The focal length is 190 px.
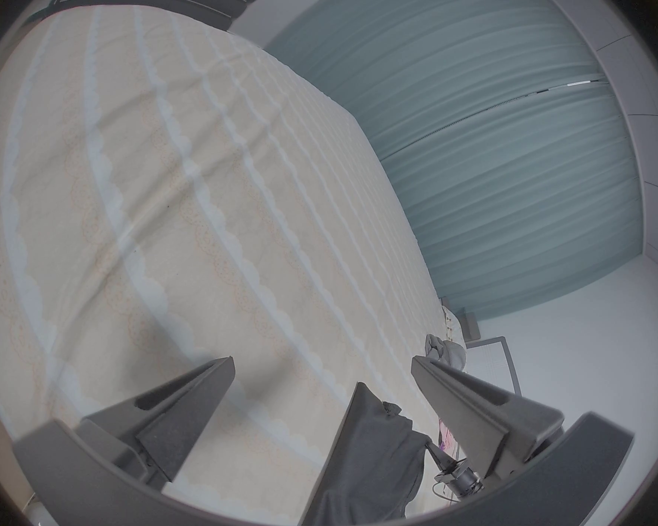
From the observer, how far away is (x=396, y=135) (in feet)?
4.052

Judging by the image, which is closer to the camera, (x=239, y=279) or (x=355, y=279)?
(x=239, y=279)

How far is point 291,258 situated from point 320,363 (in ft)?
0.391

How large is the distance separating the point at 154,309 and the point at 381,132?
161.9cm

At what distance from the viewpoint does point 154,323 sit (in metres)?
0.091

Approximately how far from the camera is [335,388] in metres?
0.199

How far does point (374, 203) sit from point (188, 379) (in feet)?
1.987

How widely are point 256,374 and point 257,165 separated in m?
0.220

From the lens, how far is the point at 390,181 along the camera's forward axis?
1391 mm

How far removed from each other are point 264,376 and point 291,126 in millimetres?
388

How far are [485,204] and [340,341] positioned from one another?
1586 millimetres

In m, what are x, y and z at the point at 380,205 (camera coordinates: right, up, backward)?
(0.176, 0.200, -0.643)

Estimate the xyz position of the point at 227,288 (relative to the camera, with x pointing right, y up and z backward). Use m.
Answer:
(-0.080, -0.020, -0.142)

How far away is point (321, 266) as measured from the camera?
9.92 inches

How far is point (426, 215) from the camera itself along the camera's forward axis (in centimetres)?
140.4

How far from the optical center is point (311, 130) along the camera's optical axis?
0.378m

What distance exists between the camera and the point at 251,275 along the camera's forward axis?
0.163 m

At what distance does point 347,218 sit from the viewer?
36.8 centimetres

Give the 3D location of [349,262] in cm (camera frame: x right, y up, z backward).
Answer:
(3.3, 0.1, -31.7)

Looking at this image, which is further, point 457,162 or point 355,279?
point 457,162

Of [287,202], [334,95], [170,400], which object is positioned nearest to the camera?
[170,400]

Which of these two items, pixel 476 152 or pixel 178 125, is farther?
pixel 476 152

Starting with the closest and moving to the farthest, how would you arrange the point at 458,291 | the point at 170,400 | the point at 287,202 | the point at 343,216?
the point at 170,400 < the point at 287,202 < the point at 343,216 < the point at 458,291
